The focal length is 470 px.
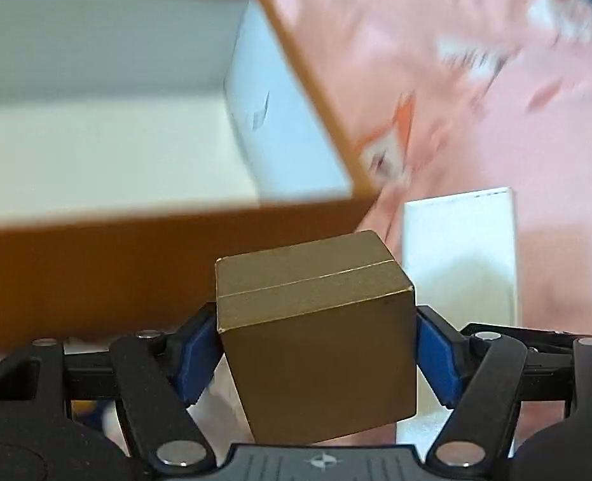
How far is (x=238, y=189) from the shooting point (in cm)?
35.1

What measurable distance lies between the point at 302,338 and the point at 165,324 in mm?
157

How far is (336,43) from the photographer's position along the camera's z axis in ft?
1.443

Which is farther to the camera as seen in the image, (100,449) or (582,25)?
(582,25)

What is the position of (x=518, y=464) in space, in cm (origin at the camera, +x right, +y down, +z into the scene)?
(3.0, 3.2, 5.6)

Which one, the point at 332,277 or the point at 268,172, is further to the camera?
the point at 268,172

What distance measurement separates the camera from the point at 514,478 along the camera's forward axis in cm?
5.4

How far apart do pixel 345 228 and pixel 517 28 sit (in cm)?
61.5

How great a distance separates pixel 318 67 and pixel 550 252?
0.866 feet

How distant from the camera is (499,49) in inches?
22.72

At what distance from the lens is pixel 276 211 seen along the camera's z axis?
0.207 metres

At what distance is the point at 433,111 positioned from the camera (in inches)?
17.65

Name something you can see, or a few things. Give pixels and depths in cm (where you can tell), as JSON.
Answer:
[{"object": "white box", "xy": [461, 248], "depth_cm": 24.4}, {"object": "gold box", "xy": [321, 340], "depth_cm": 12.7}, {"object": "orange box", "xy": [79, 273], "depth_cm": 19.0}, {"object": "pink bedding", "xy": [543, 44]}]

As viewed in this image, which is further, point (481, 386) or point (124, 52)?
point (124, 52)

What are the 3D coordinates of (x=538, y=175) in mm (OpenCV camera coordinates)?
(186, -48, 328)

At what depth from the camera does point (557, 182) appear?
0.319 meters

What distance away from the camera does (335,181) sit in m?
0.252

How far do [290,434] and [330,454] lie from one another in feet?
0.272
